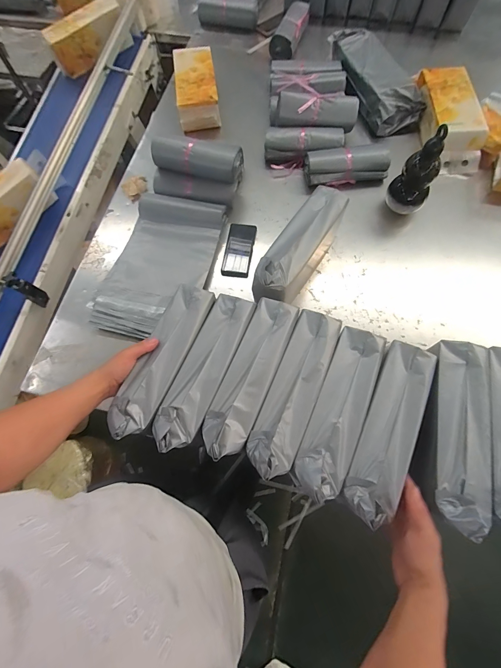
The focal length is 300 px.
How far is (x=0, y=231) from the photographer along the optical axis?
100.3 cm

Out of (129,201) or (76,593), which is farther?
(129,201)

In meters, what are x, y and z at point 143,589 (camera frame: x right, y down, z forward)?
(-0.086, 0.207, 0.239)

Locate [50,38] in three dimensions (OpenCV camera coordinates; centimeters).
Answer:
(-75.0, -110.9, 110.7)

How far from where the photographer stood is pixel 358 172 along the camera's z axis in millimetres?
863

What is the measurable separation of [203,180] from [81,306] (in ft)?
1.566

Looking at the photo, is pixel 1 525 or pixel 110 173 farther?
pixel 110 173

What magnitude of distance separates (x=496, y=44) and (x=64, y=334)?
6.170 feet

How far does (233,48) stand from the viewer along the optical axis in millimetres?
1185

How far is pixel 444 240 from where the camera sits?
2.881 ft

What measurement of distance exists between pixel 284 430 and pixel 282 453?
0.038m

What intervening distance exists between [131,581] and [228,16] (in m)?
1.729

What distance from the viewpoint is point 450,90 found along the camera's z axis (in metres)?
0.901

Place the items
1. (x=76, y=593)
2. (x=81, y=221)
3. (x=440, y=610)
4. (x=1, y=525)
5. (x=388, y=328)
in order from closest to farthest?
(x=76, y=593) < (x=1, y=525) < (x=440, y=610) < (x=388, y=328) < (x=81, y=221)

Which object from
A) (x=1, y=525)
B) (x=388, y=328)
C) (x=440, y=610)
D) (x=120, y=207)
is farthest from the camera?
(x=120, y=207)

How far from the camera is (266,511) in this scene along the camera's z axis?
1.292 m

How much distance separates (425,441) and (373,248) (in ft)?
1.739

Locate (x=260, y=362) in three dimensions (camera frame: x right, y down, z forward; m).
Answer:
(0.019, 0.055, 0.562)

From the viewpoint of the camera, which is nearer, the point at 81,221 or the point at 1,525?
the point at 1,525

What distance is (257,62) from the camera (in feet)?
3.882

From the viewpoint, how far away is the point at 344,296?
29.93 inches

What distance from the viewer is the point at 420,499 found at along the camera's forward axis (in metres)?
0.438

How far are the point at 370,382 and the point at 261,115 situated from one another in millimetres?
1216
